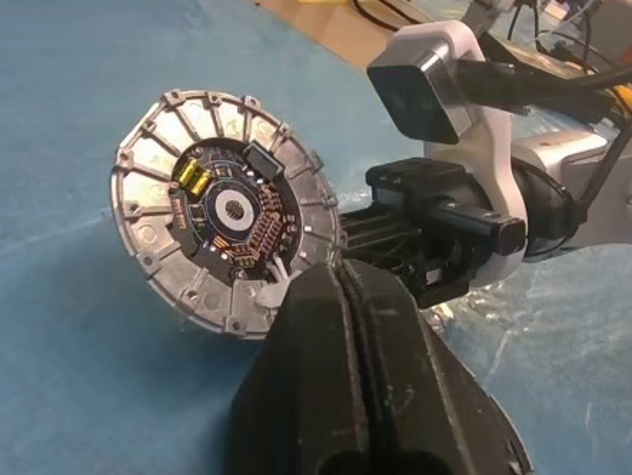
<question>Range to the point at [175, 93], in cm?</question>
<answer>18.5 cm or so.</answer>
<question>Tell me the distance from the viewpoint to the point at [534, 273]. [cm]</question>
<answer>Depth: 39.0 cm.</answer>
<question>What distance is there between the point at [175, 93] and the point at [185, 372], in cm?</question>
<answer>Approximately 9.9 cm.</answer>
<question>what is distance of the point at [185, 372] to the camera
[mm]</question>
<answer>Its depth is about 201 mm.</answer>
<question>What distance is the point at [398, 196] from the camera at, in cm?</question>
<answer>Looks like 24.6 cm.</answer>
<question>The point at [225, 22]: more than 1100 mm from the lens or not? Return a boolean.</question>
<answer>False</answer>
